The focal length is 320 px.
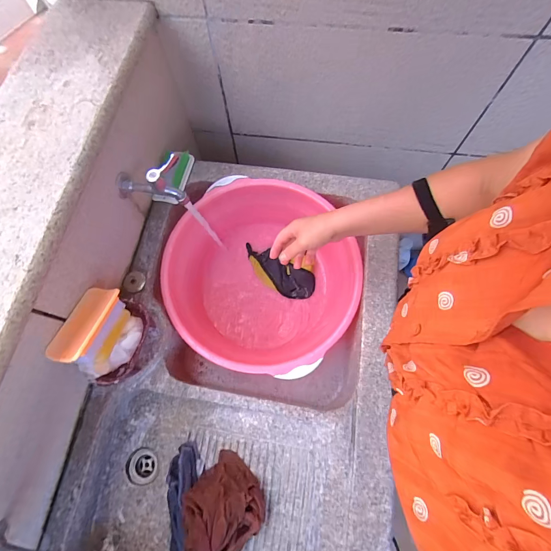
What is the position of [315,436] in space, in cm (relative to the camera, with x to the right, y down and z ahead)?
(7.4, 29.4, 58.3)

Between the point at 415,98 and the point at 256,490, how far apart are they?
0.888 metres

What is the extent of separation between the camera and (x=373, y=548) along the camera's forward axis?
51.1 cm

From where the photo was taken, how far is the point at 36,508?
50.9 centimetres

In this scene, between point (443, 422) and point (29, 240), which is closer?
point (443, 422)

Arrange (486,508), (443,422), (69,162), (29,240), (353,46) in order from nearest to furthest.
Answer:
1. (486,508)
2. (443,422)
3. (29,240)
4. (69,162)
5. (353,46)

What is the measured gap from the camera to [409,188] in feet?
1.596

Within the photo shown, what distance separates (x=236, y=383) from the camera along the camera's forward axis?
2.424 feet

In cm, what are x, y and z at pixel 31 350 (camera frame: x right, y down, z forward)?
(-39.9, 12.3, 51.1)

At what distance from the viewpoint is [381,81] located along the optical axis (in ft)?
2.324

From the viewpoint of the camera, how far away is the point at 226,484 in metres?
0.545

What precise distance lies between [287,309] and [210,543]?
48.7cm

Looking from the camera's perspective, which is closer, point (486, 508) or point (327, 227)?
point (486, 508)

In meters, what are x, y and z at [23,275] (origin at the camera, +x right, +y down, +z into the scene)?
(-0.335, -0.001, 0.412)

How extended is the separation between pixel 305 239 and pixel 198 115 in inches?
21.95

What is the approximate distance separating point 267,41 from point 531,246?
2.163 feet

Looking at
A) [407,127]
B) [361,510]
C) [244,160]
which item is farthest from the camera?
[244,160]

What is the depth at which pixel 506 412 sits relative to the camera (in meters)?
0.210

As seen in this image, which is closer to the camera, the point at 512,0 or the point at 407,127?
the point at 512,0

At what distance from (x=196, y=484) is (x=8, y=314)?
0.425 m

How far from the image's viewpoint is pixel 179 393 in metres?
0.626

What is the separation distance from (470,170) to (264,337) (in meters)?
0.556

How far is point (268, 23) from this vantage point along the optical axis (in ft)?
2.035
